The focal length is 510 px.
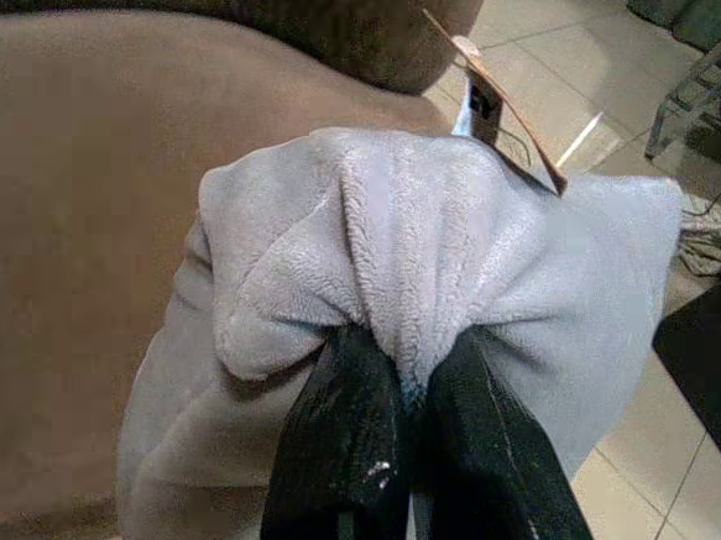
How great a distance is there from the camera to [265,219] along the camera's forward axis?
96 mm

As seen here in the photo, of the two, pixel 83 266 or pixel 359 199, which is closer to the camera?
pixel 359 199

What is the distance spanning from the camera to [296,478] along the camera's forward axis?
0.202 ft

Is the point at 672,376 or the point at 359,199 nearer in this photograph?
the point at 359,199

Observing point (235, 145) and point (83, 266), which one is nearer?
point (83, 266)

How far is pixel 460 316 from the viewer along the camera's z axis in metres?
0.083

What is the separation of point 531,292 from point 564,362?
23mm

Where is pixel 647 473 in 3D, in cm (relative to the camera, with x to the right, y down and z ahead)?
(50.9, 36.3, 90.0)

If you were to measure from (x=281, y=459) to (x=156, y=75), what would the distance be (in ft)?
1.723

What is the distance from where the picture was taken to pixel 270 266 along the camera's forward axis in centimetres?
8.6

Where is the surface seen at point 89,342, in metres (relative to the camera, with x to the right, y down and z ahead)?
(-0.179, 0.048, 0.328)

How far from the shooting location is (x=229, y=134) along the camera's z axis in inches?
18.70

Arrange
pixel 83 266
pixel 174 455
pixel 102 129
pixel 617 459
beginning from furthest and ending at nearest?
pixel 617 459
pixel 102 129
pixel 83 266
pixel 174 455

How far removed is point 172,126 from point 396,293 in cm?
43.8

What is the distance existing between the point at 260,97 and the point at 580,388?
19.26 inches

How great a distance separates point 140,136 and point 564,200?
15.86 inches

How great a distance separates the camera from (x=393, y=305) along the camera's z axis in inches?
3.10

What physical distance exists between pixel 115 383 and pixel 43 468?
62mm

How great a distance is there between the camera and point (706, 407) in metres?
0.986

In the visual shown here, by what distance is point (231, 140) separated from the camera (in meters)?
0.471

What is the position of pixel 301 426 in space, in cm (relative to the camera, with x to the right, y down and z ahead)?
(-0.8, 2.1, 6.7)

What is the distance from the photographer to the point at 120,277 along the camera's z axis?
0.355 meters

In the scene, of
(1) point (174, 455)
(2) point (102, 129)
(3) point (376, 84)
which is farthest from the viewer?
(3) point (376, 84)
